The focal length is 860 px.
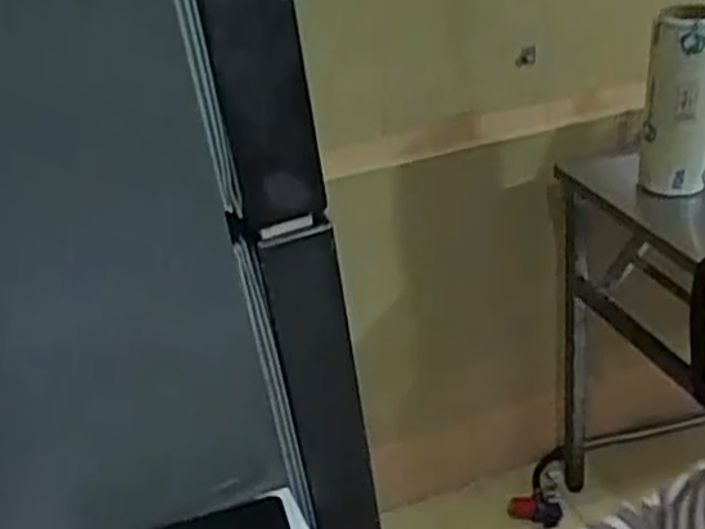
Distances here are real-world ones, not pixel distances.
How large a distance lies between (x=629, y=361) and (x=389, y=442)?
0.55 metres

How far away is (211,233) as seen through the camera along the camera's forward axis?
2.120ft

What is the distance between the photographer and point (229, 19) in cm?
60.1

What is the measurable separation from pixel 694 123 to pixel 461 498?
2.738ft

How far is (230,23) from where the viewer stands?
0.61m

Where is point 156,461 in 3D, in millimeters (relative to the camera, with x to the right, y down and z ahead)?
(-177, 178, 778)

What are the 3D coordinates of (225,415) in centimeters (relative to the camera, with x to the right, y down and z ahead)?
(-11.3, 13.4, 76.5)

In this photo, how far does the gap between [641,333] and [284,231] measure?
0.96m

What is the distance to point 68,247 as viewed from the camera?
65.2cm

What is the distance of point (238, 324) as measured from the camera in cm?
70.3

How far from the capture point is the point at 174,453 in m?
0.78

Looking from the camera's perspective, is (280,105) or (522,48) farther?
(522,48)

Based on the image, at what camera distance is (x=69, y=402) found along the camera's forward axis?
737 mm

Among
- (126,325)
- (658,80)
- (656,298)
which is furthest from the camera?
(656,298)

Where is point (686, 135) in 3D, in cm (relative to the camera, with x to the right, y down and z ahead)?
(50.3, -19.4, 129.4)

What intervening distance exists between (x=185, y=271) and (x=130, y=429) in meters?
0.18

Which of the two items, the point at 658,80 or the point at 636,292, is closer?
the point at 658,80

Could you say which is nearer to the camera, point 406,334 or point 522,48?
point 522,48

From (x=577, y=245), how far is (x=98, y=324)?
0.97 meters

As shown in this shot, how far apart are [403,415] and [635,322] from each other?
25.52 inches

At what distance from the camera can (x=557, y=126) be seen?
1522 mm

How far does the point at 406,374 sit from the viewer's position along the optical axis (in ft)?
6.16

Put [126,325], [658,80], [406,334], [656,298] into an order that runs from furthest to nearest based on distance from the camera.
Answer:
[406,334] → [656,298] → [658,80] → [126,325]
